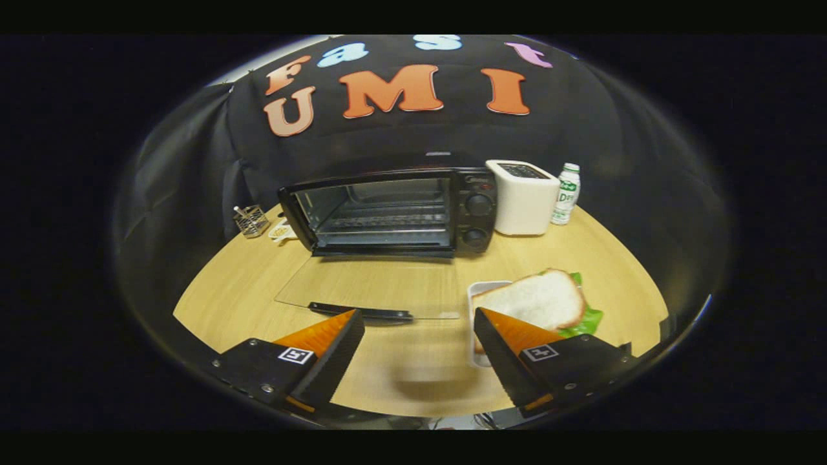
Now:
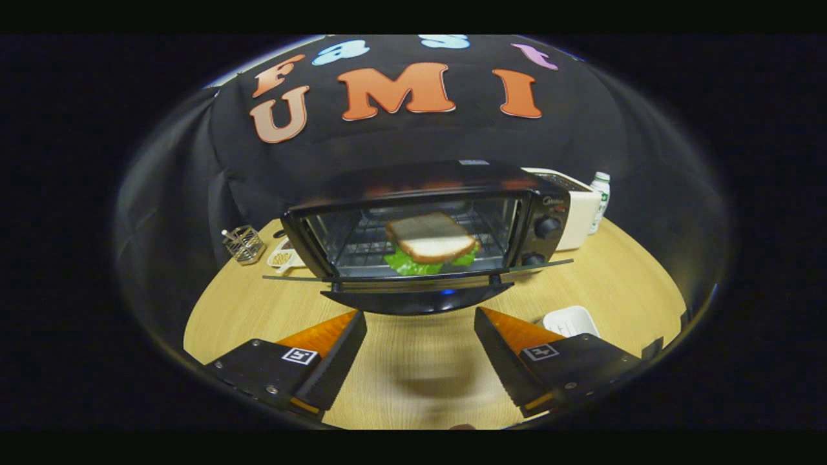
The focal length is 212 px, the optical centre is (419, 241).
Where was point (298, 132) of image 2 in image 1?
[305, 127]
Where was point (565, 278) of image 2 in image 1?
[517, 261]
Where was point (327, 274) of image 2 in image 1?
[309, 241]
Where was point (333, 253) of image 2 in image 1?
[315, 222]
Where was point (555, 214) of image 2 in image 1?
[482, 192]
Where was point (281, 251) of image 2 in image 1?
[281, 226]
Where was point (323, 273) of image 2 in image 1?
[306, 240]
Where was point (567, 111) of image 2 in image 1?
[558, 109]
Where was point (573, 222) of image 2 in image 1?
[528, 207]
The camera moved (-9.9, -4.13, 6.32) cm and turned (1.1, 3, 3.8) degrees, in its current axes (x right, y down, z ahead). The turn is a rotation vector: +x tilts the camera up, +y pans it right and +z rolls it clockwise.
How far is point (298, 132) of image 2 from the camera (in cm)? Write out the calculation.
Same point in image 1: (305, 127)
Lens distortion: too large to triangulate
Estimated depth ≈ 59.7 cm
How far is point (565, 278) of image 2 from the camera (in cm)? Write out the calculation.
Same point in image 1: (517, 261)
Lens distortion: too large to triangulate
Estimated depth ≈ 33.0 cm
